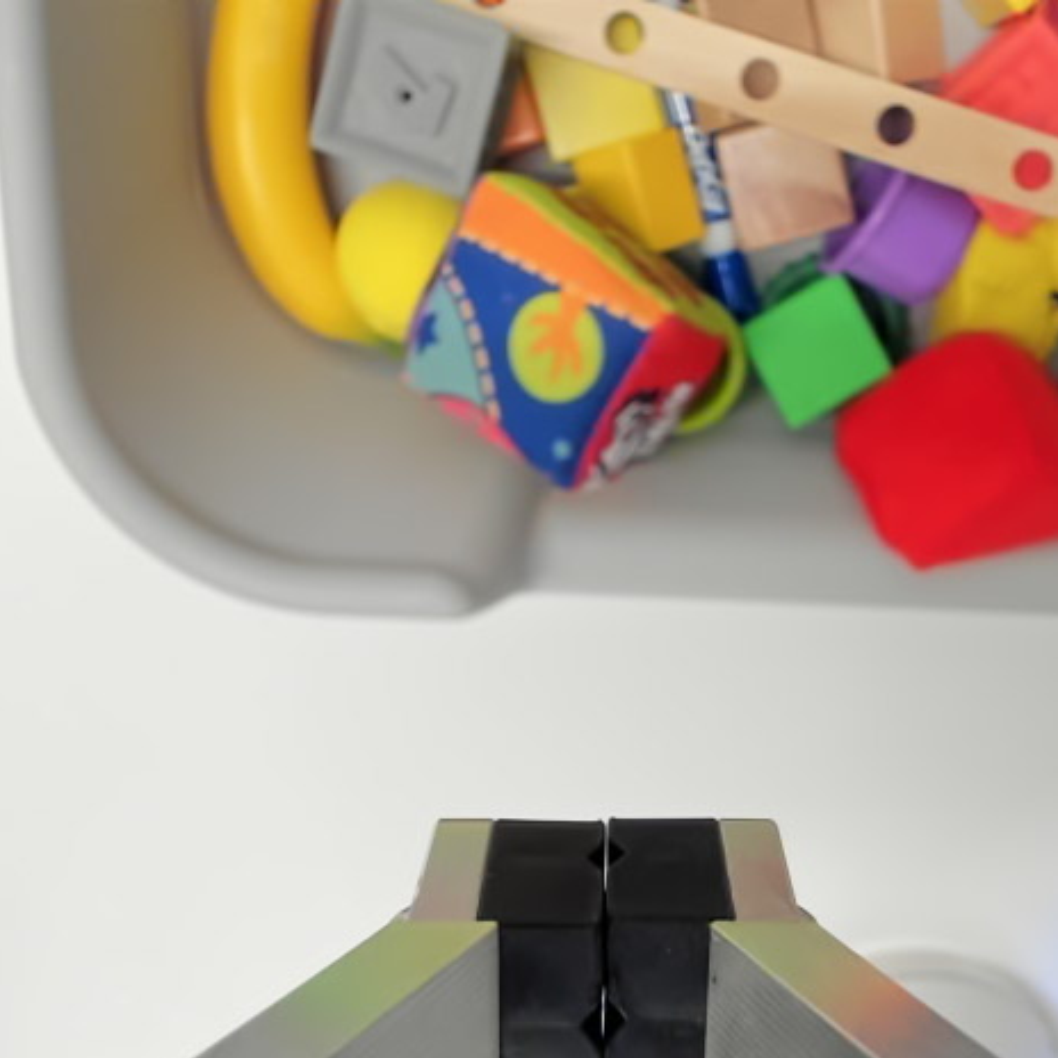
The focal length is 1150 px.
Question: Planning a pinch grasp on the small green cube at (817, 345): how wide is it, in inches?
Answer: 2 in

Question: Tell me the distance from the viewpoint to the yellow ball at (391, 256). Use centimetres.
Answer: 42 cm

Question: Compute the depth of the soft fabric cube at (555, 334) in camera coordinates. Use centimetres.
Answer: 37 cm

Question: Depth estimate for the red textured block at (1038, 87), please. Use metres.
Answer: 0.40 m

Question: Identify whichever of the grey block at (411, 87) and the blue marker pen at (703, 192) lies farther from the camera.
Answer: the blue marker pen

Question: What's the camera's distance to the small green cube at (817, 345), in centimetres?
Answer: 45 cm

